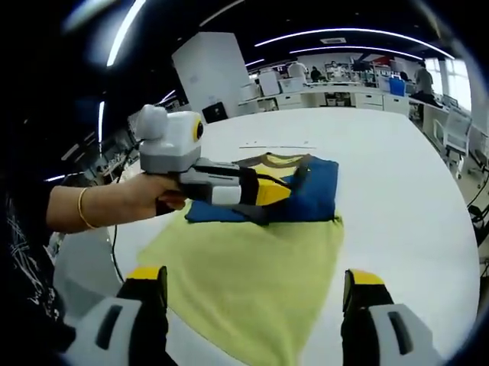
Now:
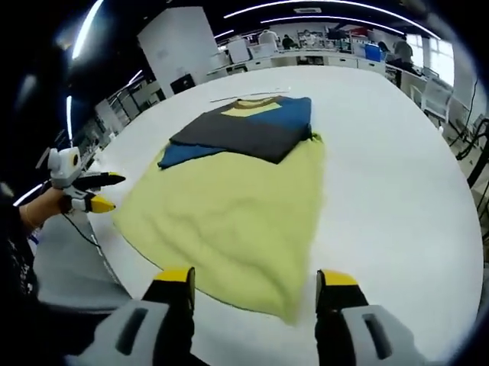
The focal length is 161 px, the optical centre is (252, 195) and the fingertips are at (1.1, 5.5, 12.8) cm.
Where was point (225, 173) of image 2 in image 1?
[247, 247]
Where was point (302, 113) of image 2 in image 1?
[329, 185]
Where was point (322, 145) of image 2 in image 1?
[342, 228]
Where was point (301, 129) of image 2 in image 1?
[325, 206]
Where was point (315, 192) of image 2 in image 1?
[325, 281]
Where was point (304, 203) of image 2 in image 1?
[313, 291]
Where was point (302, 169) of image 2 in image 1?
[318, 254]
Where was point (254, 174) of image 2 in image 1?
[273, 254]
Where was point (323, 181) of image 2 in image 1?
[334, 270]
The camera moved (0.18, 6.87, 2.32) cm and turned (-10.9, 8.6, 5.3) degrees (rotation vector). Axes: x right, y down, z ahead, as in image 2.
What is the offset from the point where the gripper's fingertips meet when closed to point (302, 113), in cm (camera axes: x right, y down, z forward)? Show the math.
Same point in image 1: (329, 185)
Lens distortion: too large to triangulate
Depth by eye: about 26.8 cm
Right of the camera: about 9.5 cm
Down from the camera: about -15.7 cm
Offset = (right, down, depth) - fingertips = (9.5, -15.7, 26.8) - (1.1, 5.5, 12.8) = (8.4, -21.2, 14.0) cm
Between the fingers? no
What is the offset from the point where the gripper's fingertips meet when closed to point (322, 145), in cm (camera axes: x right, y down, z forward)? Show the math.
Same point in image 1: (342, 228)
Lens distortion: too large to triangulate
Depth by eye: about 21.1 cm
Right of the camera: about 10.2 cm
Down from the camera: about -7.4 cm
Offset = (right, down, depth) - fingertips = (10.2, -7.4, 21.1) - (1.1, 5.5, 12.8) = (9.1, -12.9, 8.3) cm
Between the fingers? no
